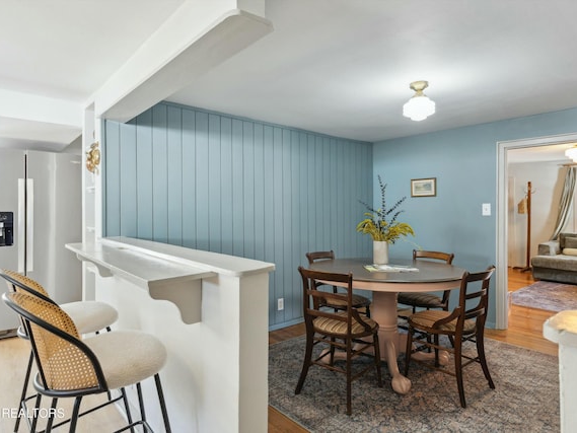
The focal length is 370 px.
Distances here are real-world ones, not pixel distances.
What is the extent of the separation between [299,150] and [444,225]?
1.88m

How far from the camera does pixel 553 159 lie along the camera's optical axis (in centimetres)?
704

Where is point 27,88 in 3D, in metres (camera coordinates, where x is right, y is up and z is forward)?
(-2.01, 0.98, 2.88)

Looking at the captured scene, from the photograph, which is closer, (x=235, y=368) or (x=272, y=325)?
(x=235, y=368)

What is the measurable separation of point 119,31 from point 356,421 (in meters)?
2.50

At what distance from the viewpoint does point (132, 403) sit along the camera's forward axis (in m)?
2.14

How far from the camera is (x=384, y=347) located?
274 centimetres

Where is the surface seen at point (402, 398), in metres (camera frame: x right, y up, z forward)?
(0.74, -1.17, 2.36)

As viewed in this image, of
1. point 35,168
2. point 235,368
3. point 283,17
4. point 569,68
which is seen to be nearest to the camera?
point 235,368

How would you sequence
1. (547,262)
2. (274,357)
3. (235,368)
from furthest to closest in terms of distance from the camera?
(547,262) → (274,357) → (235,368)

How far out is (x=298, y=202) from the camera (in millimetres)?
4096

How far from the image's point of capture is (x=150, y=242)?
243cm

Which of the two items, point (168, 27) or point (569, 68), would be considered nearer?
point (168, 27)

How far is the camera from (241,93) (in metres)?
2.88

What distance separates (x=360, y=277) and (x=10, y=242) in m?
3.31

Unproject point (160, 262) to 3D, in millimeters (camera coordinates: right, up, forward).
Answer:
(-573, -205, 1666)

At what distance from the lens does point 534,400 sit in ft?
7.54

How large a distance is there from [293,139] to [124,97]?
2.05 meters

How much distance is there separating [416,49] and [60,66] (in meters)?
2.23

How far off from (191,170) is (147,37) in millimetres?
1432

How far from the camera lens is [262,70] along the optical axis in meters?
2.41

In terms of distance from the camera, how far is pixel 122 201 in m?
2.96

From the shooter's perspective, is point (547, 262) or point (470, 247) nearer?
point (470, 247)
